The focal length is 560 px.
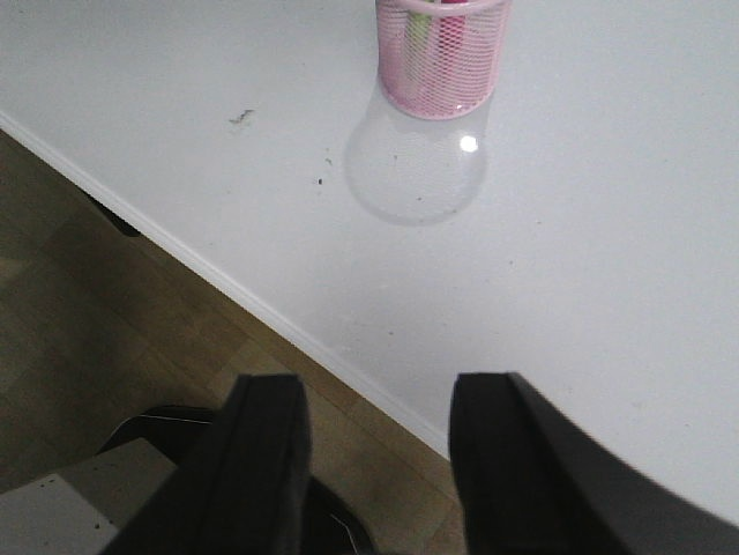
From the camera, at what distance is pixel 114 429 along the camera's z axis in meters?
1.063

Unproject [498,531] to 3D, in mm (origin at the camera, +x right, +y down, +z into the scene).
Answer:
(17, 36, 77)

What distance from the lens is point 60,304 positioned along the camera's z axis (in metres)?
1.164

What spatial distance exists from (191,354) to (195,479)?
1.082 m

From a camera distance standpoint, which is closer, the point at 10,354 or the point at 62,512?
the point at 62,512

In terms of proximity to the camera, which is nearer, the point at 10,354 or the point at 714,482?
the point at 714,482

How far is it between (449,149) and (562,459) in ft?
0.979

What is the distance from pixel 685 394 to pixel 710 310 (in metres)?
0.050

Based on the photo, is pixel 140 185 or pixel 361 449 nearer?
pixel 140 185

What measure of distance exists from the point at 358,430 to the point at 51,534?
495mm

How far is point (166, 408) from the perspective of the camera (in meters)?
1.046

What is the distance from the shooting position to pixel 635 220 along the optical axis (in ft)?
1.098

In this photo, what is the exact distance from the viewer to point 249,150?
14.64 inches

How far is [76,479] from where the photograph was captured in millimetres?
745

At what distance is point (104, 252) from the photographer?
3.934ft

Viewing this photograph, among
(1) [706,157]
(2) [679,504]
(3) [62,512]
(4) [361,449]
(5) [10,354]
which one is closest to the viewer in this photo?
(2) [679,504]

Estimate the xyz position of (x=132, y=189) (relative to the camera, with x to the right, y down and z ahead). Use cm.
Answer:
(-15.6, -4.9, 36.7)

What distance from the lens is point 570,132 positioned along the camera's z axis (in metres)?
0.359

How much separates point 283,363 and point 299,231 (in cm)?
77.4

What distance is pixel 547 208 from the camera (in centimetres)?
34.2

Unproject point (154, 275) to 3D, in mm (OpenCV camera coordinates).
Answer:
(-453, 21, 1170)

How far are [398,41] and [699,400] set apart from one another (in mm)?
250

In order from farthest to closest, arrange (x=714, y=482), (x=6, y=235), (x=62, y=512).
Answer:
1. (x=6, y=235)
2. (x=62, y=512)
3. (x=714, y=482)
